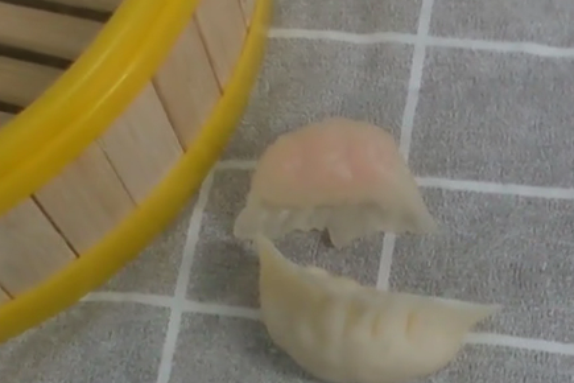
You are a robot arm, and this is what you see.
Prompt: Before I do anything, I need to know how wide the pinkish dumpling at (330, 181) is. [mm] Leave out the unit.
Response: 39

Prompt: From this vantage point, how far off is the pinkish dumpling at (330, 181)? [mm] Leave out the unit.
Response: 283

